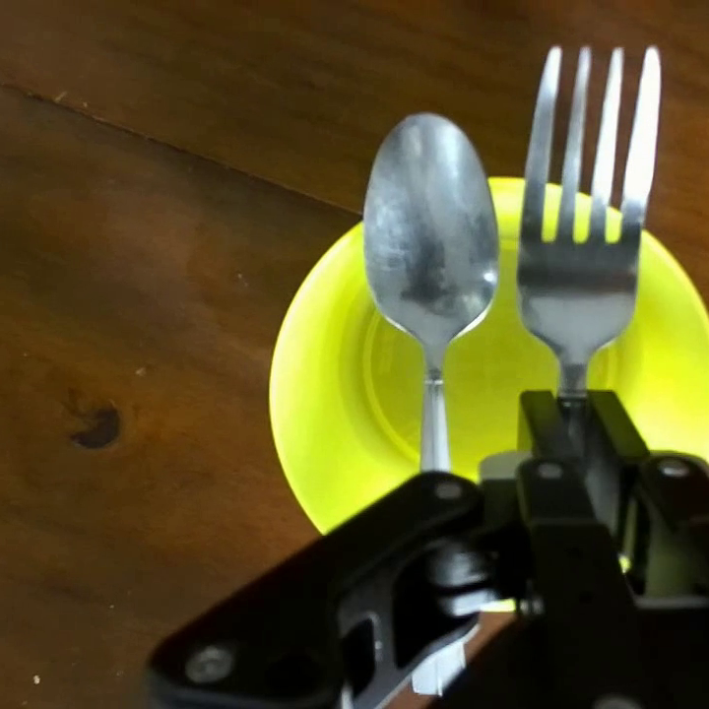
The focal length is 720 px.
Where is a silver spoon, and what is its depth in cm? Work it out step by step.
Position in the image: (430, 226)
Endpoints: (371, 295), (496, 289)
Size in pixels = √((496 - 371)² + (295 - 289)²) = 125 px
Physical size ≈ 3.0 cm
Distance = focal length · physical size / size in pixels = 720 · 3.0 / 125 = 17.3 cm
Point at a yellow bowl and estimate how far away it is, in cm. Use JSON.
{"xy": [324, 394], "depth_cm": 20.7}
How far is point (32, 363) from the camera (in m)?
0.241
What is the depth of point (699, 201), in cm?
22.4
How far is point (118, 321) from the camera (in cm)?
23.7
